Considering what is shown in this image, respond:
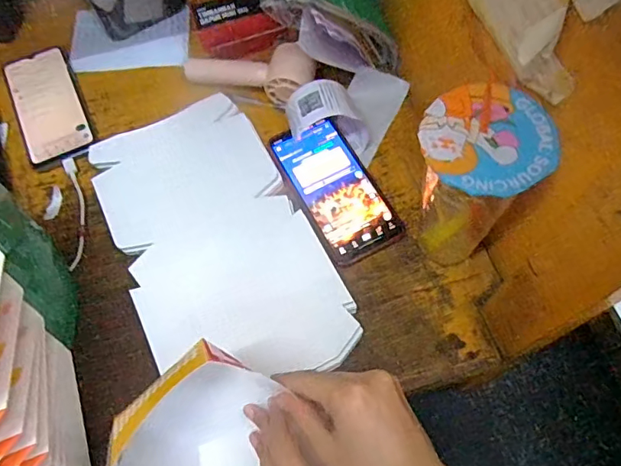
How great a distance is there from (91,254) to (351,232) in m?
0.27

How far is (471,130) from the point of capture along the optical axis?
0.35 m

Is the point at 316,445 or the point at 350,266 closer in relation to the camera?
the point at 316,445

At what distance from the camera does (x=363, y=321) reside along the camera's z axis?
1.560 ft

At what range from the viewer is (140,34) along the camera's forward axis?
2.048 feet

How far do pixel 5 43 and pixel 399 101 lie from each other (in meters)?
0.51

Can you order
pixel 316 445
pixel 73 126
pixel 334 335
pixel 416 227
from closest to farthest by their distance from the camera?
pixel 316 445
pixel 334 335
pixel 416 227
pixel 73 126

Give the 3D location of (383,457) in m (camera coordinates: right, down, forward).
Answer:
(0.044, 0.133, 0.301)

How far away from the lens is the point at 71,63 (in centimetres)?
61.3

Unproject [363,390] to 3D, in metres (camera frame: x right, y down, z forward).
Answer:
(0.033, 0.096, 0.308)

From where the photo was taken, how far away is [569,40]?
0.30 meters

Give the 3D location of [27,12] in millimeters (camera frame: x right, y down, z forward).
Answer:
(-369, -288, 661)

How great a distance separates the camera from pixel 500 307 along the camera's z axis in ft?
1.55

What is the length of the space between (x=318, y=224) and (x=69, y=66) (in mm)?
368

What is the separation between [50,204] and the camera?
0.54 metres

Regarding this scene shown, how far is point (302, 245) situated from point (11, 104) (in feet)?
1.28

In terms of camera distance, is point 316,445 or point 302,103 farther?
point 302,103

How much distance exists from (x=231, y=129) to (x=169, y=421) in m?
0.31

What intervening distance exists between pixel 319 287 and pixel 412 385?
0.12 metres

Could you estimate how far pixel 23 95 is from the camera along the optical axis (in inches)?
23.05

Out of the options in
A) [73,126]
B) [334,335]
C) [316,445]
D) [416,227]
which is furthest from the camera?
[73,126]

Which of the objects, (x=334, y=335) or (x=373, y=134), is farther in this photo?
(x=373, y=134)

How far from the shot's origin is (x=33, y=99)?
580 millimetres
